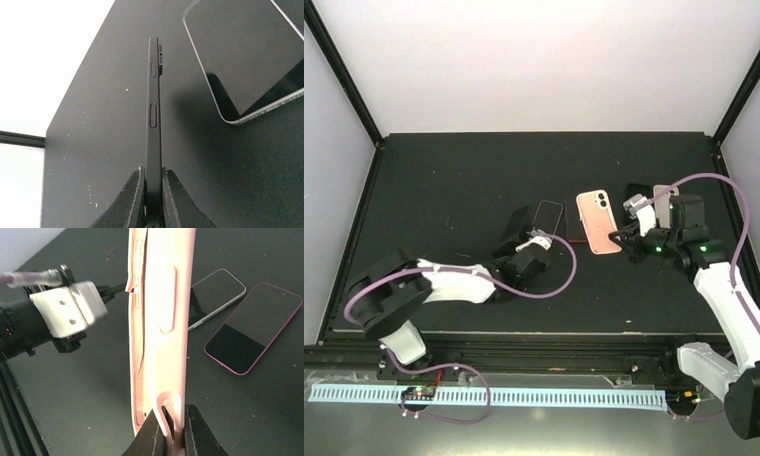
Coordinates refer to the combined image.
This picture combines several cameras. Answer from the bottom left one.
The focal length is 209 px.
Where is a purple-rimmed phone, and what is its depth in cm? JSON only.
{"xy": [255, 328], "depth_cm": 29.2}
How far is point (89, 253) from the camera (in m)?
0.527
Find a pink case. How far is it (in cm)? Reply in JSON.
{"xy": [159, 311], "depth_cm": 6.2}
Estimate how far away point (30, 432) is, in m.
0.332
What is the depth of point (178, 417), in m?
0.069
